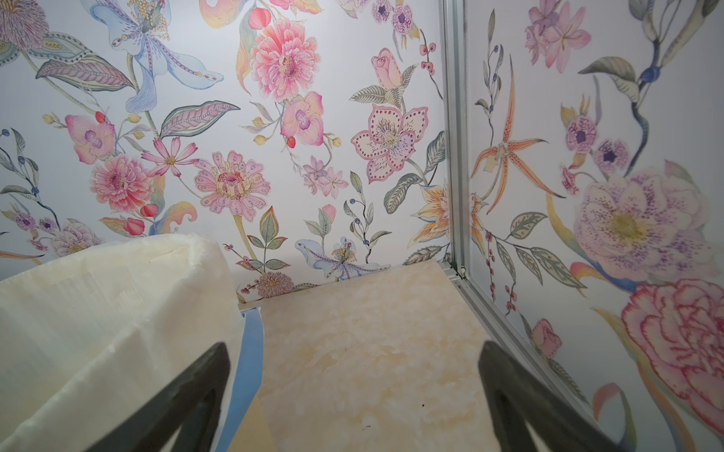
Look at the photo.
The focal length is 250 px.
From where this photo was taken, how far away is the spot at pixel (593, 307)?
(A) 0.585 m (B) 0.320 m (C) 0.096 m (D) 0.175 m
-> B
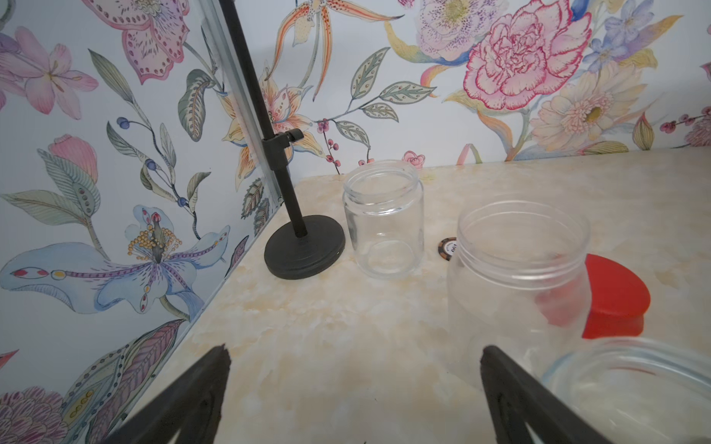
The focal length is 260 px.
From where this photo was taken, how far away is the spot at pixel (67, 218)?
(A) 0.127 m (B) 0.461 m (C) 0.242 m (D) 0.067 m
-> C
